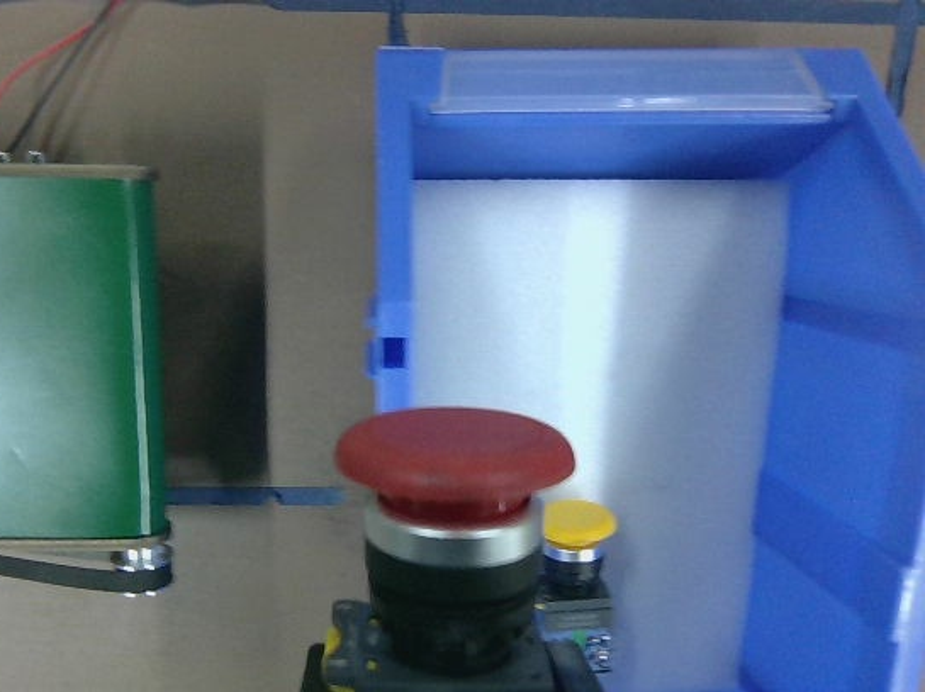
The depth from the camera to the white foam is 36.3cm.
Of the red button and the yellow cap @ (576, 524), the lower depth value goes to the red button.
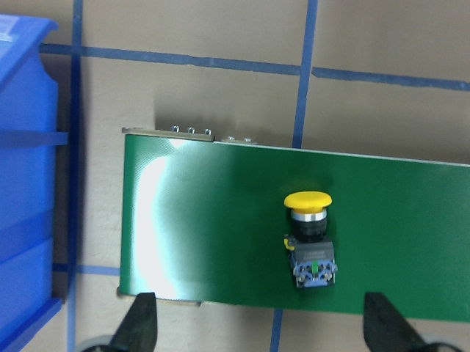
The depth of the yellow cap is 29.5cm.
